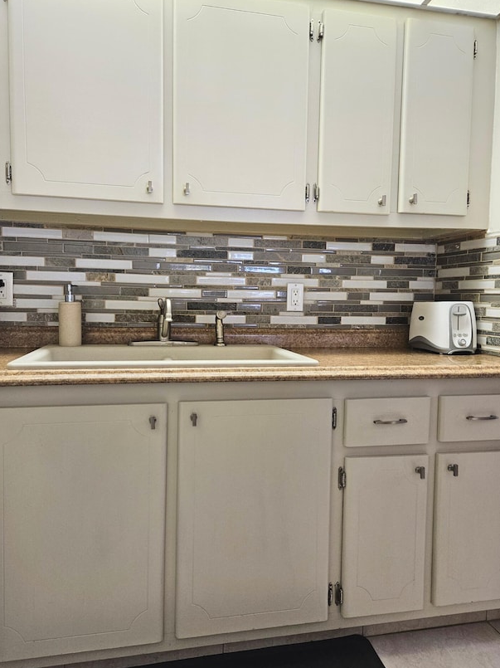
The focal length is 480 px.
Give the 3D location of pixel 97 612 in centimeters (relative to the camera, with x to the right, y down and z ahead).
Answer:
(-44, 81, 139)

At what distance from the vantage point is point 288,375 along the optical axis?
4.71ft

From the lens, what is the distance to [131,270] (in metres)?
1.95

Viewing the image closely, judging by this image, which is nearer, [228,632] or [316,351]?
[228,632]

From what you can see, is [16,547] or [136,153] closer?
[16,547]

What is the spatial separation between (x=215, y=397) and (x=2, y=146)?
3.58 feet

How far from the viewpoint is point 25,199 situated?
1.60 metres

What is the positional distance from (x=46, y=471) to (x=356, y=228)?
1.48 meters

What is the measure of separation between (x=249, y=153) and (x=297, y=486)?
45.8 inches

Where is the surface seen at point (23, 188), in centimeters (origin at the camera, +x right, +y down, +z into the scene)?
(-75, -48, 158)

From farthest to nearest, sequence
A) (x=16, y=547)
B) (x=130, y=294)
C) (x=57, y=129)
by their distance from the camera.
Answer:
(x=130, y=294) → (x=57, y=129) → (x=16, y=547)

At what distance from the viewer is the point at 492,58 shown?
6.24ft

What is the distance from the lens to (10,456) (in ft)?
4.33

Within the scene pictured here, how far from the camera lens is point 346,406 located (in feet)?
4.96

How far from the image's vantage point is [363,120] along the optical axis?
5.90 ft

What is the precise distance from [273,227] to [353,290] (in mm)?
485

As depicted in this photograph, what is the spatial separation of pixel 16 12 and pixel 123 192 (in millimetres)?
648

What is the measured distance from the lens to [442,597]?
162 cm

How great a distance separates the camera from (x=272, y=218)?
5.84 ft

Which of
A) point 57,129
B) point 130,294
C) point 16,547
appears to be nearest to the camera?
point 16,547

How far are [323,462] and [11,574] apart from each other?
3.14 feet

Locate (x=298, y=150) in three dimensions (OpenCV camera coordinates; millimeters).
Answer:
(181, -678, 1758)
